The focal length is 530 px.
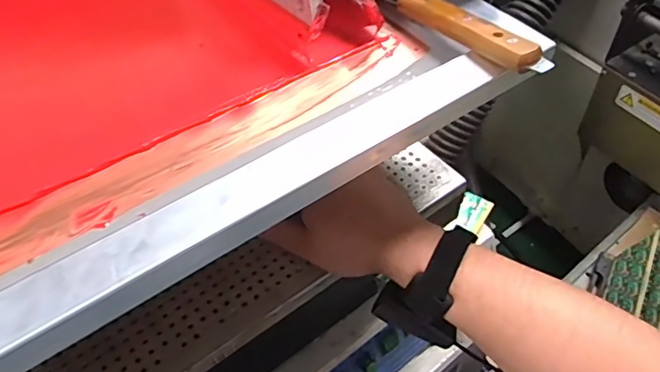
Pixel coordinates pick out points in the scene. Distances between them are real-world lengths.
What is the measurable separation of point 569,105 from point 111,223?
1.111m

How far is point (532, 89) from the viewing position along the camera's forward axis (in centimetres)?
123.2

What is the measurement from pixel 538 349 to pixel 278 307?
0.196m

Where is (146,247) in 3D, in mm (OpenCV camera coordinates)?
(-80, 27, 248)

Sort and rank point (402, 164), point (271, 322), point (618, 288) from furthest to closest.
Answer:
1. point (618, 288)
2. point (402, 164)
3. point (271, 322)

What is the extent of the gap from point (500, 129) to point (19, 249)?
1297 mm

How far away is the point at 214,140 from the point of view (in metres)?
0.316

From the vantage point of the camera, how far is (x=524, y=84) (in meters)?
1.241

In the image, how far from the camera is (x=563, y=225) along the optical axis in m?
1.350

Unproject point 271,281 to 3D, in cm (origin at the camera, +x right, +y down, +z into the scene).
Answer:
(-4.6, 7.6, 43.7)

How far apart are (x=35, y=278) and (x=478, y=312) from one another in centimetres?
27.2

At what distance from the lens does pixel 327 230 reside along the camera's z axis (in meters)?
0.411

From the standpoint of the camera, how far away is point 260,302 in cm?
42.5

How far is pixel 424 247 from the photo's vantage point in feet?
1.296

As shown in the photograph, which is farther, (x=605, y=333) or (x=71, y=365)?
(x=71, y=365)

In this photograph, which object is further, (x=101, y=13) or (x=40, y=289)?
(x=101, y=13)

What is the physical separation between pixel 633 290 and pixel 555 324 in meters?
0.427

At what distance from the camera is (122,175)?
0.986ft

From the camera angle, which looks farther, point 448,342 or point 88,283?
point 448,342

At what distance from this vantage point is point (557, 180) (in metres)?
1.304

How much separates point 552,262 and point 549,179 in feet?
0.991

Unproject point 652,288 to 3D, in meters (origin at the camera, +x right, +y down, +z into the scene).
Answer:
(0.447, 0.143, 0.682)

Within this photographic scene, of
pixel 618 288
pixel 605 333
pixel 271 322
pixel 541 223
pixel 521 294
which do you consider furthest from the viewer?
pixel 541 223
